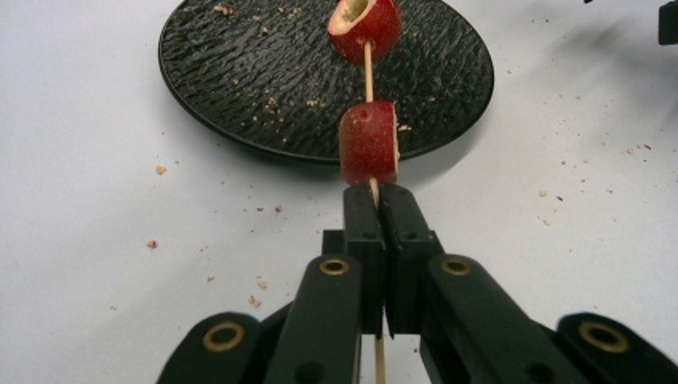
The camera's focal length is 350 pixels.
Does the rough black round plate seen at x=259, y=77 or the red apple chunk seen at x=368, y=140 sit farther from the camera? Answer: The rough black round plate.
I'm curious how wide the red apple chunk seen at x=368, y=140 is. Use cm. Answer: 1.7 centimeters.
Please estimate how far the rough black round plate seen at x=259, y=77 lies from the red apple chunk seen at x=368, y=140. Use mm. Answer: 138 millimeters.
